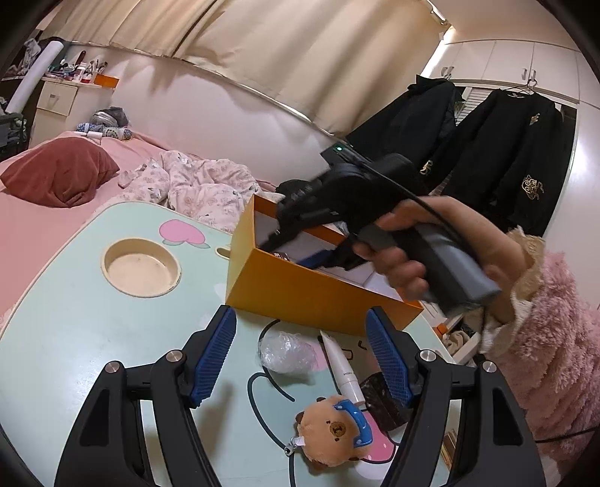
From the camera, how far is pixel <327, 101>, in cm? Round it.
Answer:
123 centimetres
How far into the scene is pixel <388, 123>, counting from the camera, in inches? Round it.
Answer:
46 inches
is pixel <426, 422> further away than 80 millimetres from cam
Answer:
no
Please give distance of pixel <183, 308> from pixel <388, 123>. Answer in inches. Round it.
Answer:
57 inches
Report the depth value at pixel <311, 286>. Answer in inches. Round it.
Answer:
8 inches
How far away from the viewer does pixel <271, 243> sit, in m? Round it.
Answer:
0.25 metres
